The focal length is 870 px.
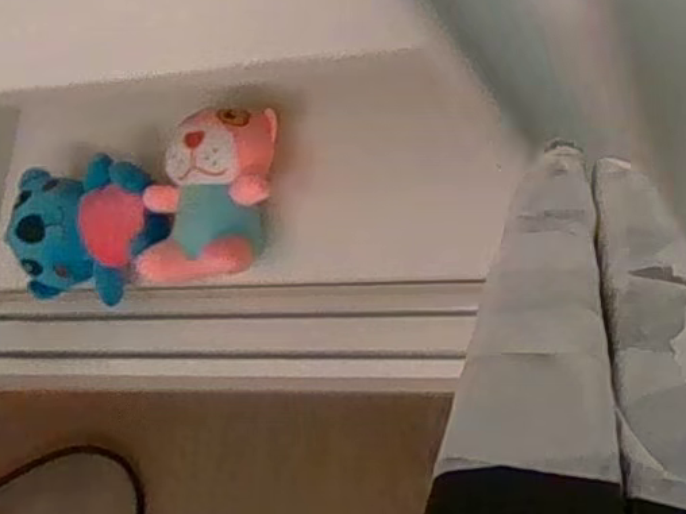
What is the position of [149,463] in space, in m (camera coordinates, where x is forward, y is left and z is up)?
(1.035, 0.209, -0.230)

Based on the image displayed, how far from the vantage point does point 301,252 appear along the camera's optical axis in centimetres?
92.9

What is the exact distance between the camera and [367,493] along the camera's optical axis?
0.924 meters

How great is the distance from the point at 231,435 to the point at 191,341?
119mm

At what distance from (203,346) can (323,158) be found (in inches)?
9.22

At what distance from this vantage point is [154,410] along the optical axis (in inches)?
41.30

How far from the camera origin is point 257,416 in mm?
998

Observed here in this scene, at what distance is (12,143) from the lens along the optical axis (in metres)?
1.102

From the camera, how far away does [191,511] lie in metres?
0.998

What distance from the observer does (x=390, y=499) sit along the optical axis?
913 millimetres

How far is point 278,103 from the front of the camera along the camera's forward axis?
967mm

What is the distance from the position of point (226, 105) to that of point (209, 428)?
35.6 cm

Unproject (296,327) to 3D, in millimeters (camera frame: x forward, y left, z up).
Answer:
(922, 43, -72)

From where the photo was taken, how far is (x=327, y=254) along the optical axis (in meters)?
0.917

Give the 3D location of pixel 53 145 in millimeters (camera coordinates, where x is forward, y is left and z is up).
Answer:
(1095, 332, 133)

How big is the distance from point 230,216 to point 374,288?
0.521 ft

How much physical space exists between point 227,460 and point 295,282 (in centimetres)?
22.0
